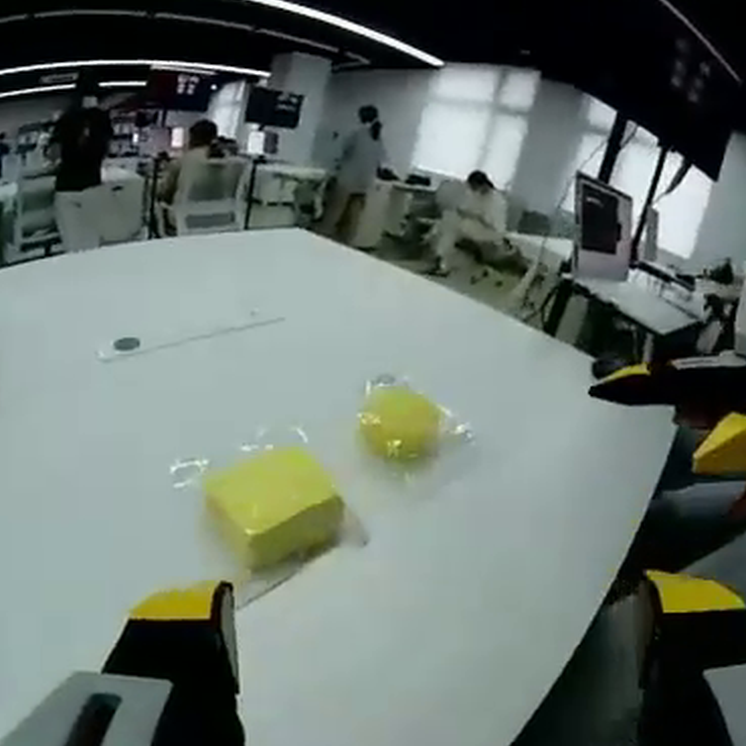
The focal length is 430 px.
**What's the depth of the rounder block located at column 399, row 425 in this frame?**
about 15.9 inches

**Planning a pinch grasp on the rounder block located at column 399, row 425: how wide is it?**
about 3.3 inches

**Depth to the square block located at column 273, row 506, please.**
about 10.9 inches

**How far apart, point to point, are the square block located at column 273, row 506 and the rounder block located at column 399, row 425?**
about 6.2 inches

